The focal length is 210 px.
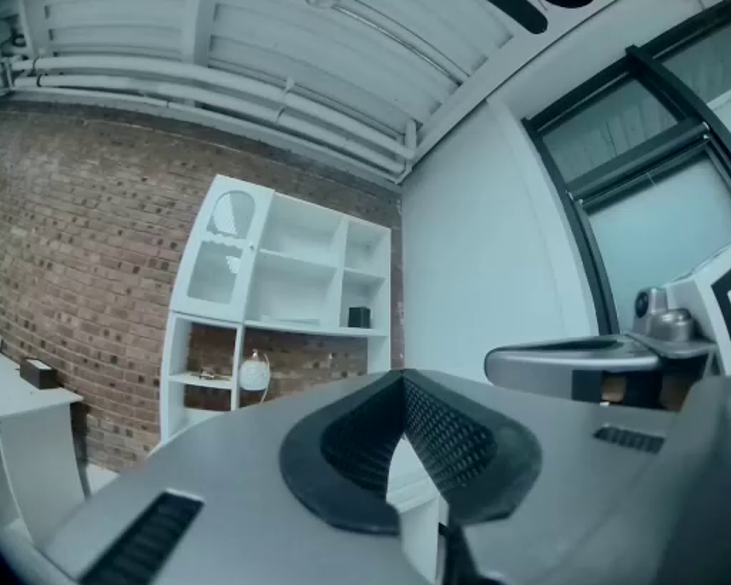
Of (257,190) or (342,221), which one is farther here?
(342,221)

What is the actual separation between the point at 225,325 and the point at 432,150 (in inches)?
71.75

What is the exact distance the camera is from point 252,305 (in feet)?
3.53

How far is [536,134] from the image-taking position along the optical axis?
916 millimetres

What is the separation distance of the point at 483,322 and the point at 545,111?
1470 mm

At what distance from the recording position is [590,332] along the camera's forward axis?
0.51 meters

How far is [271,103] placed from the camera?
1046mm

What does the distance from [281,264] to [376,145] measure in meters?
1.14

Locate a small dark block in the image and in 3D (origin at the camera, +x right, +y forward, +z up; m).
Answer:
(358, 318), at (-0.038, 1.125, -0.133)

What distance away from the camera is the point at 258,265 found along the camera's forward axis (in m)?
1.07

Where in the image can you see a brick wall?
(67, 232)

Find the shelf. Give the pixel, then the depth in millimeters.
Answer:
(281, 302), 1145 millimeters

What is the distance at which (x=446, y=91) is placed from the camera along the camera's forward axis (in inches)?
43.74

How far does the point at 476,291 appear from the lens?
1.02 m

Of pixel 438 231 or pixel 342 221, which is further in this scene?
pixel 438 231

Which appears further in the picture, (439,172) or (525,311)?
(439,172)

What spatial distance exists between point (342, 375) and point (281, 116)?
1.66 metres

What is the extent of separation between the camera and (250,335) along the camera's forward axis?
43.04 inches

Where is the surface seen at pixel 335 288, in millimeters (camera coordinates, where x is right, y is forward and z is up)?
(-147, 1066, 20)

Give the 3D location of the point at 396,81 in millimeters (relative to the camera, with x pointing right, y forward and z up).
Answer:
(173, 1104, 1495)
